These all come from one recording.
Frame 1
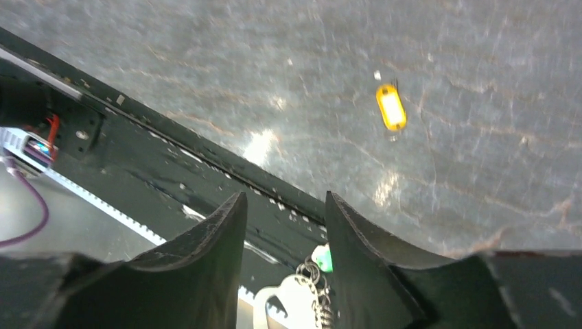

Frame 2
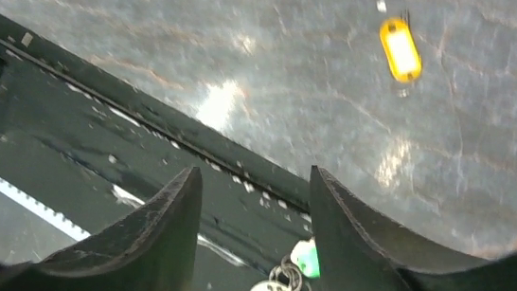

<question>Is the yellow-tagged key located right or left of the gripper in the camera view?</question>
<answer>Right</answer>
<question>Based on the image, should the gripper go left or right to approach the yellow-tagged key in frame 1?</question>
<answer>Right</answer>
